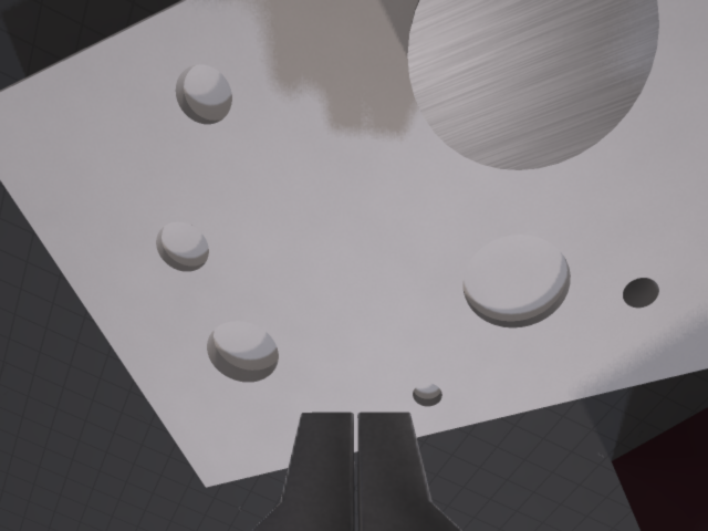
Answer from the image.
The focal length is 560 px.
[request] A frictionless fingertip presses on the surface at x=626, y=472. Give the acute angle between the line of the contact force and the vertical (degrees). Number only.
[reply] 90
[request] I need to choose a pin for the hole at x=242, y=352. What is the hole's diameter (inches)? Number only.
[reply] 0.9
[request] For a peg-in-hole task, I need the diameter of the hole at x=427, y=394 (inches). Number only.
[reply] 0.4
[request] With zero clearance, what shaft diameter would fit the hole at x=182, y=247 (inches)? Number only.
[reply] 0.6
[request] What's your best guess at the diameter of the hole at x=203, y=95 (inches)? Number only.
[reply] 0.6
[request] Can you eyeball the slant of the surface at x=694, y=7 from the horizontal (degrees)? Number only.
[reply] 0
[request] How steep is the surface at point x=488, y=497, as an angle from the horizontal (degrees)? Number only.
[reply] 0
